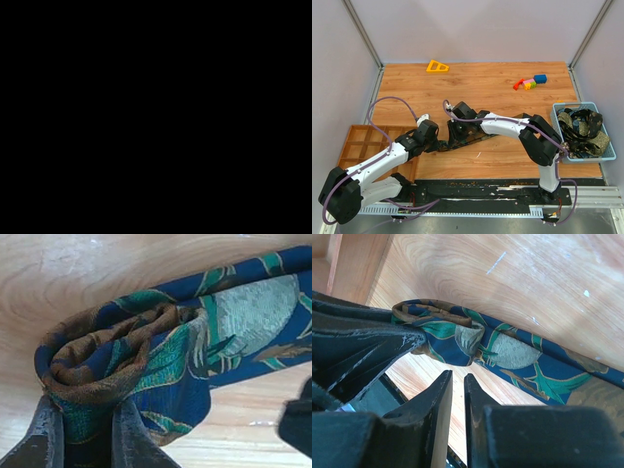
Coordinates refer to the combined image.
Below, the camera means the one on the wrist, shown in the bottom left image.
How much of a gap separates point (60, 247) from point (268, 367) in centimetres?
9.9

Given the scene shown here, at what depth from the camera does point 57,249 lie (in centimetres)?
16.7

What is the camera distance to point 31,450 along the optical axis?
98 mm

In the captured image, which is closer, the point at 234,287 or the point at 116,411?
the point at 116,411

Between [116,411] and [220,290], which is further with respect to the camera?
[220,290]

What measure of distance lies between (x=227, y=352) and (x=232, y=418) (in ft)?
0.146

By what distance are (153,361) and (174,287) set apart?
0.051m

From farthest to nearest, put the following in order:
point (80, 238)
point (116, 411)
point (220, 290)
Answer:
point (220, 290) > point (80, 238) > point (116, 411)

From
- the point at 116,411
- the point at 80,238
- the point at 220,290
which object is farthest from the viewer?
the point at 220,290

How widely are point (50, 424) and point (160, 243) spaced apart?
3.65 inches

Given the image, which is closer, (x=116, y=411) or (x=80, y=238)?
(x=116, y=411)

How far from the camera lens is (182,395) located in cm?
15.9

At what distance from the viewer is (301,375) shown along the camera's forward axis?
235mm

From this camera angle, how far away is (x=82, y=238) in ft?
0.558

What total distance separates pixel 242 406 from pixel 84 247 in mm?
104

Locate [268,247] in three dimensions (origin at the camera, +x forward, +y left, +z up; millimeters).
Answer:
(205, -44, 42)

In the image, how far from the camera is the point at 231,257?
19.9 centimetres

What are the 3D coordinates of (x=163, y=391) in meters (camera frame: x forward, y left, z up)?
(0.152, -0.002, -0.012)

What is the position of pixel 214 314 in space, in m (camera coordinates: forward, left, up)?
(0.188, -0.021, 0.014)

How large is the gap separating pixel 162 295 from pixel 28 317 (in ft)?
0.161

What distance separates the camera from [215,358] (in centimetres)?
19.3

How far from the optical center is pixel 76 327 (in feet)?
0.531

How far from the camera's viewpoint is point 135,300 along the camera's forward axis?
175 mm
